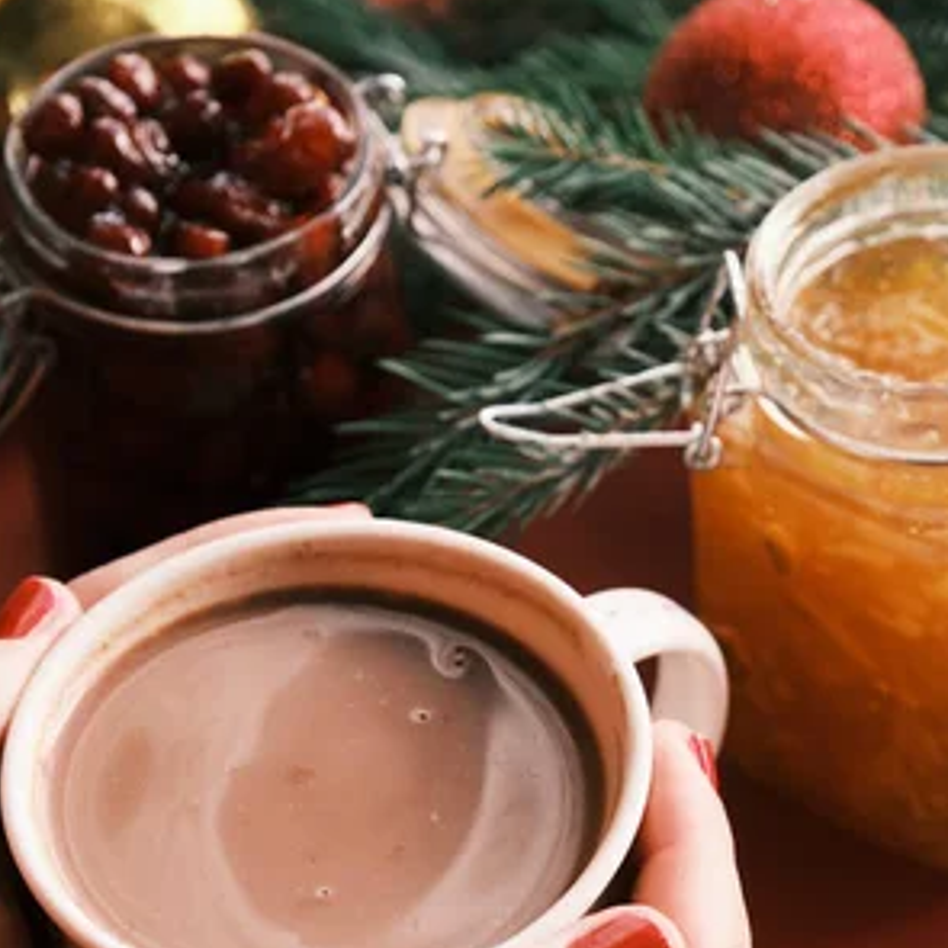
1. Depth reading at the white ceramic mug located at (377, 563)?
59.9 centimeters
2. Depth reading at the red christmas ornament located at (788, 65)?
71.5 centimeters
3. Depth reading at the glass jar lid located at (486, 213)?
75.1 centimeters
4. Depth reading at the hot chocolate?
57.9 centimeters
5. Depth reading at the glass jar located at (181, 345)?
68.0 centimeters
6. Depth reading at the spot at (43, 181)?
68.0 centimeters
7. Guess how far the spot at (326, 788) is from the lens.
57.9 centimeters
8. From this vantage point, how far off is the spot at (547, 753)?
58.7 centimeters
